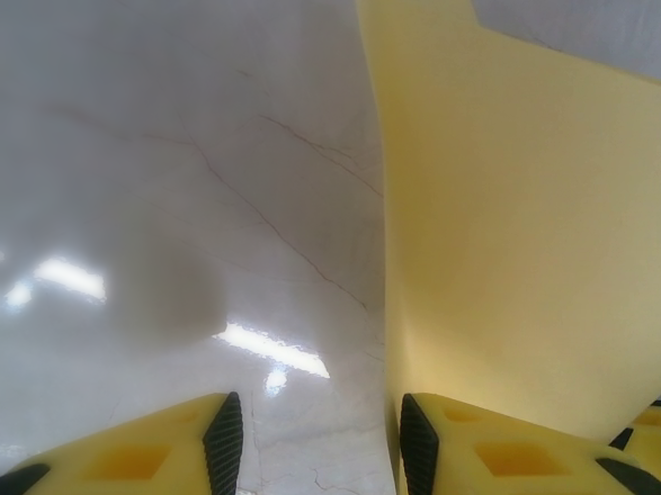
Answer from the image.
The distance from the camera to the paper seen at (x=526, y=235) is twelve centimetres.
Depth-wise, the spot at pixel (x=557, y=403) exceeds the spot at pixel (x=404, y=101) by six centimetres.
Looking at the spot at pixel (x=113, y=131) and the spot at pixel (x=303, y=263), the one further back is the spot at pixel (x=303, y=263).
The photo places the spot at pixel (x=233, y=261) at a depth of ten centimetres.
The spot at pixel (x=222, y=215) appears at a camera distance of ten centimetres.
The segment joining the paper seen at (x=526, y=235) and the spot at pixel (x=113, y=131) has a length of eleven centimetres.
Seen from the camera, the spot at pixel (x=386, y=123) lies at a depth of ten centimetres.
